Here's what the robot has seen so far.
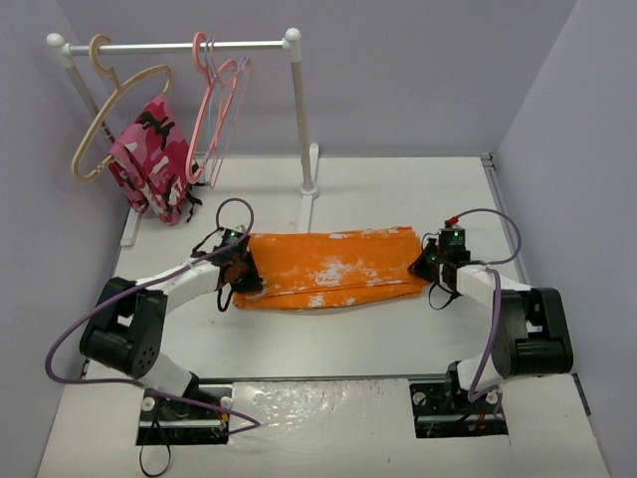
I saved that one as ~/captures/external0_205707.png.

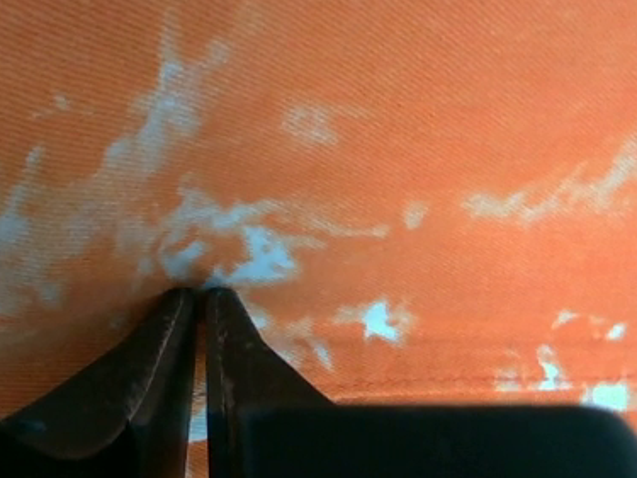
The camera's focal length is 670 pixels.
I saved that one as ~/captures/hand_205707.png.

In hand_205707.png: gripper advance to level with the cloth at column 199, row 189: 0.5 centimeters.
